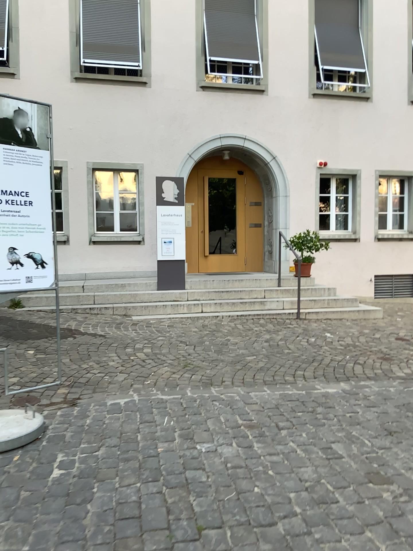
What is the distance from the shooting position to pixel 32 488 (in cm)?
235

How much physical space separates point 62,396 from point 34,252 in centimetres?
133

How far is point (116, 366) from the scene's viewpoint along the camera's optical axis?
15.6 ft

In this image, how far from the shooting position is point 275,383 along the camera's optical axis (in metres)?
4.44

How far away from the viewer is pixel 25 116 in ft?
10.2

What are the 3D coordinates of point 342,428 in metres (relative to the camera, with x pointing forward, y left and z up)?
(3.29, -0.98, -1.14)

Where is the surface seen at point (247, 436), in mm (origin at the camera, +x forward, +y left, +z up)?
(3092, -282, -1130)

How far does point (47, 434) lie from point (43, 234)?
4.44ft

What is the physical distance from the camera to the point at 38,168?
10.5 ft

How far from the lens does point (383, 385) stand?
14.4 ft

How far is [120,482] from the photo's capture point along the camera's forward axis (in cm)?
243

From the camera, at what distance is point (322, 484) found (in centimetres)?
246

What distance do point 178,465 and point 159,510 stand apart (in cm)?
48

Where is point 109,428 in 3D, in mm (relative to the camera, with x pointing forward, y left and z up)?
(3170, 664, -1099)

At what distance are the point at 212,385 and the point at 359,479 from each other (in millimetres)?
1935

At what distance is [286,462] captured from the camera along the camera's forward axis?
2697 millimetres
